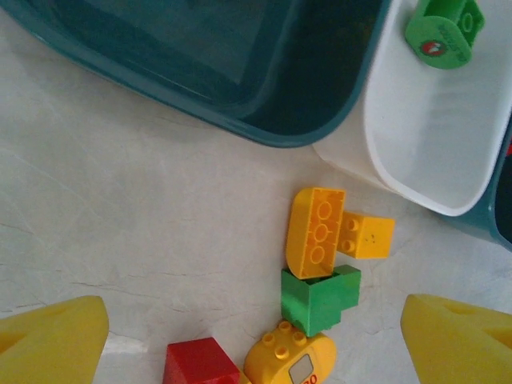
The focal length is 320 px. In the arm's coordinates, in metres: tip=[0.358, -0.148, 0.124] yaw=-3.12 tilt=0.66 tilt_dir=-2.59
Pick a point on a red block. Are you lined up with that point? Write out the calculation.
Red block: at (196, 362)
Going straight down, the gripper lands at: (151, 234)
Error right in the image ≈ 0.016 m
Error up in the image ≈ -0.074 m
Image right, in the arm's axes = (cos(yaw), sin(yaw)) = (cos(-3.12), sin(-3.12)) = (-1.000, -0.022)
Image up, in the arm's axes = (-sin(yaw), cos(yaw)) = (0.022, -1.000)
Move = error right × image right + error up × image up = 0.016 × (-1.000, -0.022) + (-0.074) × (0.022, -1.000) = (-0.018, 0.074) m
Goal = tip + move = (0.358, -0.148) + (-0.018, 0.074) = (0.340, -0.074) m
Distance to move = √((-0.018)² + 0.074²) = 0.076 m
Lined up (within 0.02 m)? 0.076 ≥ 0.02, so no
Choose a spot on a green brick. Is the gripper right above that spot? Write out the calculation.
Green brick: at (314, 303)
Going straight down, the gripper lands at: (151, 234)
Error right in the image ≈ 0.097 m
Error up in the image ≈ -0.056 m
Image right, in the arm's axes = (cos(yaw), sin(yaw)) = (cos(-3.12), sin(-3.12)) = (-1.000, -0.022)
Image up, in the arm's axes = (-sin(yaw), cos(yaw)) = (0.022, -1.000)
Move = error right × image right + error up × image up = 0.097 × (-1.000, -0.022) + (-0.056) × (0.022, -1.000) = (-0.098, 0.054) m
Goal = tip + move = (0.358, -0.148) + (-0.098, 0.054) = (0.260, -0.094) m
Distance to move = √((-0.098)² + 0.054²) = 0.112 m
Lined up (within 0.02 m)? 0.112 ≥ 0.02, so no
